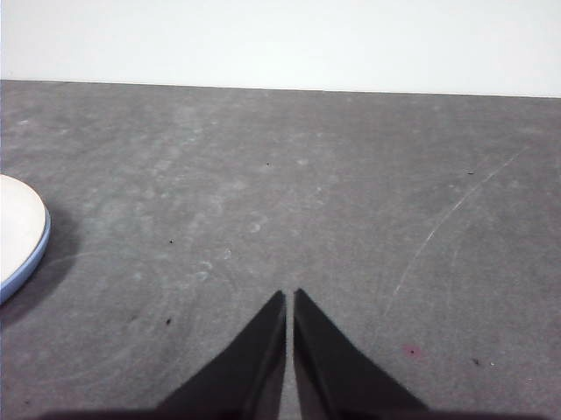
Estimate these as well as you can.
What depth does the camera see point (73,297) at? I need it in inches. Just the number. 11.2
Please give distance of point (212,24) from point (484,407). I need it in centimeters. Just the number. 65.3
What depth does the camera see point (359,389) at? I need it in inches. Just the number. 2.8
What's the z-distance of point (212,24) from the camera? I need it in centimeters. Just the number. 66.3
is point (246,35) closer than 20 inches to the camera No.
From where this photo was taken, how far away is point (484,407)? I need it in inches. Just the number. 8.6
